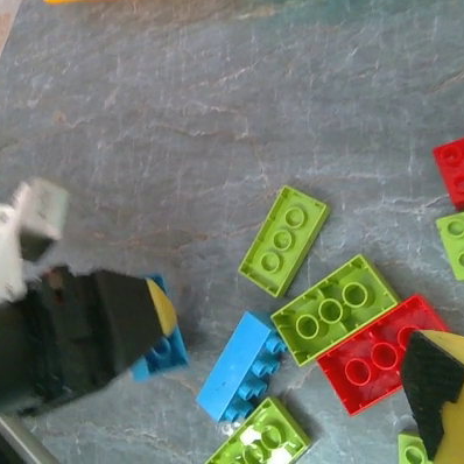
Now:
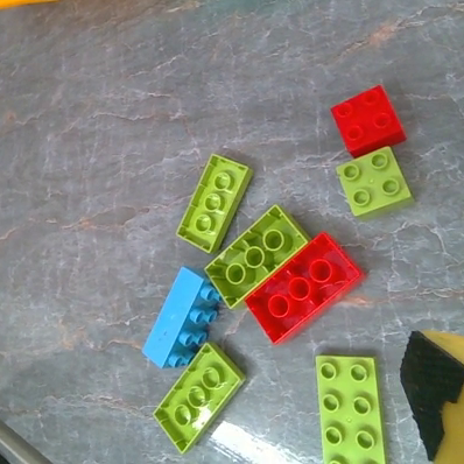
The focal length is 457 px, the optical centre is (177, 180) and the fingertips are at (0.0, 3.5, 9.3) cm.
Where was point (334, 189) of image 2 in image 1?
[427, 241]
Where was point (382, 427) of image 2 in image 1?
out of view
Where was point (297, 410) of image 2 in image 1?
out of view
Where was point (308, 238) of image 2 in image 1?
[398, 299]
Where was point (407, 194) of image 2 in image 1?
out of view
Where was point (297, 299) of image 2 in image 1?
[381, 367]
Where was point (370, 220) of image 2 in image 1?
out of view
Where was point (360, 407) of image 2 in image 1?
out of view
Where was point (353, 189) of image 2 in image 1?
[459, 249]
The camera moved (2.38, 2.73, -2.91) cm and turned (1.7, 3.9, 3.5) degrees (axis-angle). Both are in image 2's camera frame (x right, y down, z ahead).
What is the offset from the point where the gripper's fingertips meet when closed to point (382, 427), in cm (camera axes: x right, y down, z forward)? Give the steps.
Match in image 1: out of view, so can't triangulate
Depth by eye: about 23.8 cm
Right of the camera: about 10.8 cm
Down from the camera: about 13.0 cm
Offset = (right, down, depth) - fingertips = (10.8, 13.0, 23.8) - (0.0, 3.5, 9.3) = (10.8, 9.5, 14.5) cm
Between the fingers? no
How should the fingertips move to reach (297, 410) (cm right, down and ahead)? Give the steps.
Match in image 1: out of view, so can't triangulate
Depth by eye: about 26.5 cm
Right of the camera: about 7.1 cm
Down from the camera: about 13.5 cm
Offset = (right, down, depth) - fingertips = (7.1, 13.5, 26.5) - (0.0, 3.5, 9.3) = (7.1, 10.0, 17.2) cm
Between the fingers? no
